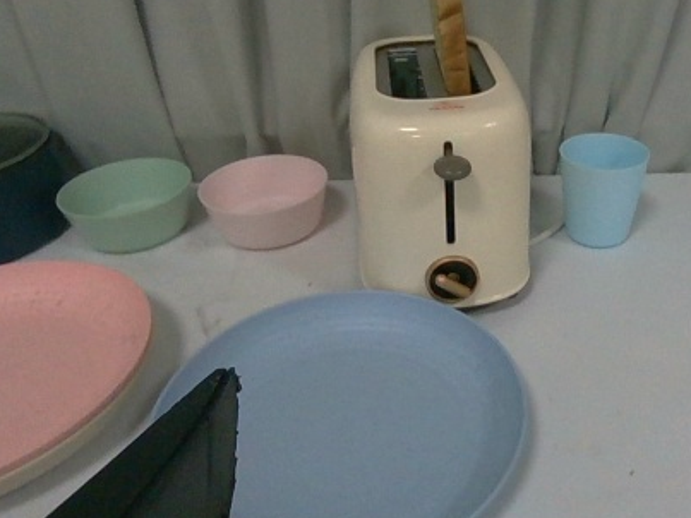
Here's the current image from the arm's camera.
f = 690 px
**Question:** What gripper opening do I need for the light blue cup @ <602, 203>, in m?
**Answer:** Approximately 0.065 m.

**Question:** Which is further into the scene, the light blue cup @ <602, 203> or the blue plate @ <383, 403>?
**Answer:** The light blue cup is farther.

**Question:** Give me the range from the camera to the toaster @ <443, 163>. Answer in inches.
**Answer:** 17.6 in, roughly.

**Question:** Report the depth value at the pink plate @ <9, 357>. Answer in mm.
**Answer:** Its depth is about 488 mm.

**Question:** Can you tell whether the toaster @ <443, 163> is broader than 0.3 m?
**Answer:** No

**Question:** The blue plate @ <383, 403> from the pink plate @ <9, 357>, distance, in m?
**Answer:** Around 0.277 m.

